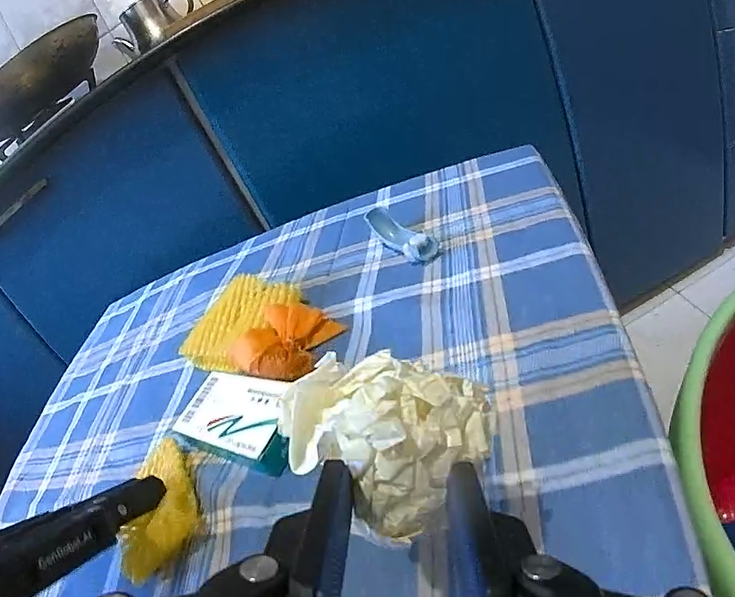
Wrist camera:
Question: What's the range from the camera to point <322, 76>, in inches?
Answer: 22.0

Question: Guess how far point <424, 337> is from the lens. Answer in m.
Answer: 0.282

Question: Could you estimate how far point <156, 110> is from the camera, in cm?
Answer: 52.8

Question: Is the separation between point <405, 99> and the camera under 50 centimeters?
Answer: no

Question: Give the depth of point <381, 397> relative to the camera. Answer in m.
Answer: 0.119

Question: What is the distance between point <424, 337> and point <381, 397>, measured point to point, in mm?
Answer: 166

